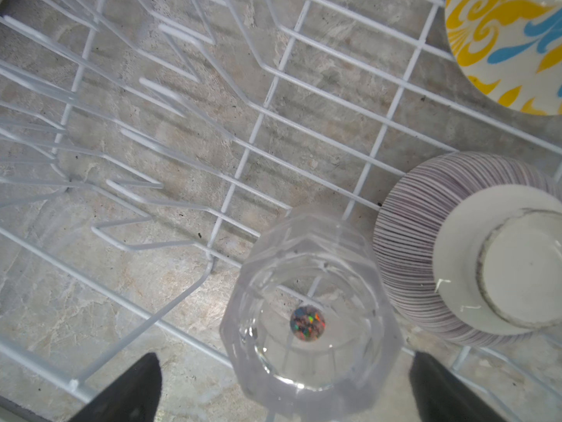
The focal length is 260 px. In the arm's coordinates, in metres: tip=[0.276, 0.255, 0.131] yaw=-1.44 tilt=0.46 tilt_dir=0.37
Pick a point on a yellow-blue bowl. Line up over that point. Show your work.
Yellow-blue bowl: pixel (550, 46)
Where the gripper would land: (284, 358)
Error right in the image ≈ 0.129 m
Error up in the image ≈ 0.129 m
Image right, in the arm's axes = (cos(yaw), sin(yaw)) = (cos(-1.44), sin(-1.44)) = (0.130, -0.991)
Image up, in the arm's axes = (-sin(yaw), cos(yaw)) = (0.991, 0.130)
Move = error right × image right + error up × image up = 0.129 × (0.130, -0.991) + 0.129 × (0.991, 0.130) = (0.145, -0.111) m
New position = tip + move = (0.276, 0.255) + (0.145, -0.111) = (0.421, 0.144) m
Distance to move = √(0.145² + (-0.111)²) = 0.183 m
Lined up to begin with (within 0.02 m)? 0.183 ≥ 0.02, so no
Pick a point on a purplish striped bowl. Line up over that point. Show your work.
Purplish striped bowl: pixel (469, 259)
Where the gripper would land: (284, 358)
Error right in the image ≈ 0.083 m
Error up in the image ≈ 0.032 m
Image right, in the arm's axes = (cos(yaw), sin(yaw)) = (cos(-1.44), sin(-1.44)) = (0.130, -0.991)
Image up, in the arm's axes = (-sin(yaw), cos(yaw)) = (0.991, 0.130)
Move = error right × image right + error up × image up = 0.083 × (0.130, -0.991) + 0.032 × (0.991, 0.130) = (0.043, -0.078) m
New position = tip + move = (0.276, 0.255) + (0.043, -0.078) = (0.319, 0.177) m
Distance to move = √(0.043² + (-0.078)²) = 0.089 m
Lined up to begin with (within 0.02 m)? 0.089 ≥ 0.02, so no
